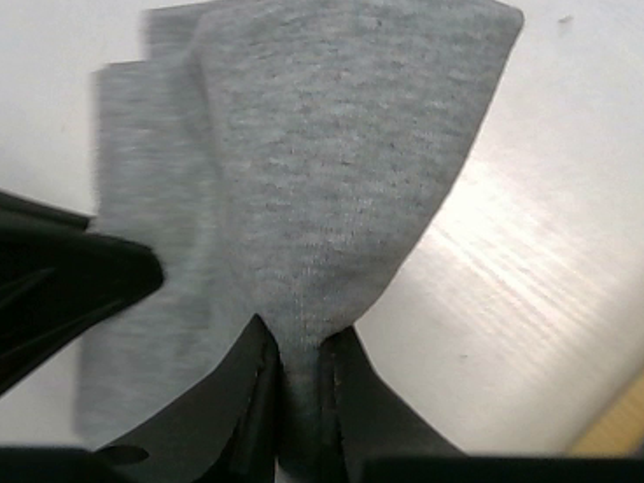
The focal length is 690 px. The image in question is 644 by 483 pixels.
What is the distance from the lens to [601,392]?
0.370 meters

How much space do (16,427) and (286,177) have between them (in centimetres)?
36.0

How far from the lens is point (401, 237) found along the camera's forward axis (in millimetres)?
125

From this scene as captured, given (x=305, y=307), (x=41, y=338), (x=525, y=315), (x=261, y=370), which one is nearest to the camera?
(x=261, y=370)

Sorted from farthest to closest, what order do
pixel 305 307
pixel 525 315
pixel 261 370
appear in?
pixel 525 315 → pixel 305 307 → pixel 261 370

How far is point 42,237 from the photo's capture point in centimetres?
18.8

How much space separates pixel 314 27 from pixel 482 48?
31mm

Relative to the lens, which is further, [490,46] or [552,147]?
[552,147]

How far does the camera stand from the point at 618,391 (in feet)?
1.208

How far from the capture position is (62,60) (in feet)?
1.413

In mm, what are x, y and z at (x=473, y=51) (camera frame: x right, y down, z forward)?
(27, -34, 121)

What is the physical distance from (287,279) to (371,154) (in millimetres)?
28

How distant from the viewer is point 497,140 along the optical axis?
1.279 feet

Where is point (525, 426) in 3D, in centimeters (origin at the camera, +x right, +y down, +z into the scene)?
(11.3, 10.2, 37.4)

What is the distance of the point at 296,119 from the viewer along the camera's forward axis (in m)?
0.127

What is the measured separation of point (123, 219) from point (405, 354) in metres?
0.213

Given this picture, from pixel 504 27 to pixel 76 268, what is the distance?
0.135m

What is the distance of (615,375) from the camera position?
369 millimetres

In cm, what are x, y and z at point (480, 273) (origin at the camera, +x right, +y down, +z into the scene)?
(8.9, 1.8, 38.5)

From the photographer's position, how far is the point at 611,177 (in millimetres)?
379

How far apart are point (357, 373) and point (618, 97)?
33.7cm

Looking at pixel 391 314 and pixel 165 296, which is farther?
pixel 391 314
